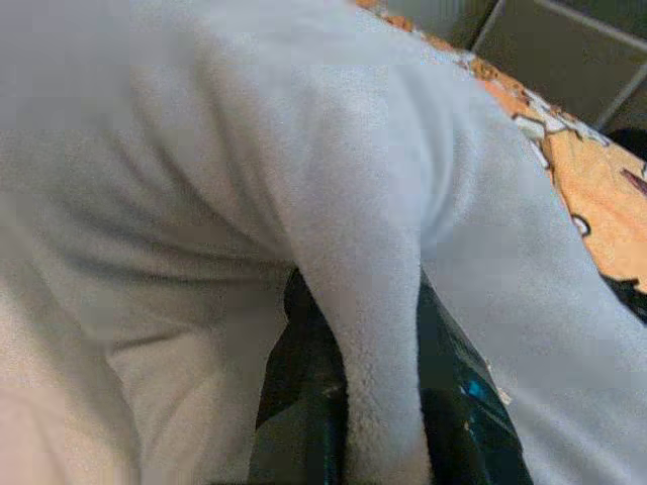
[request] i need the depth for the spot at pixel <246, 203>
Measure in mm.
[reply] 79 mm or so.
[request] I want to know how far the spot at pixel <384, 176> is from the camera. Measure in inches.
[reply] 2.6 in from the camera.
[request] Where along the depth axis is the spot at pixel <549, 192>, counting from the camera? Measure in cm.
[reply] Looks like 11.8 cm.
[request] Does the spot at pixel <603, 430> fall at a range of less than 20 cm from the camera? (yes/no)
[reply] yes
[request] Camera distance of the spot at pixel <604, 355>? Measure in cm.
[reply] Roughly 10.2 cm.
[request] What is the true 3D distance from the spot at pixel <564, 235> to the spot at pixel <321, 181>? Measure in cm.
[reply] About 8.4 cm.
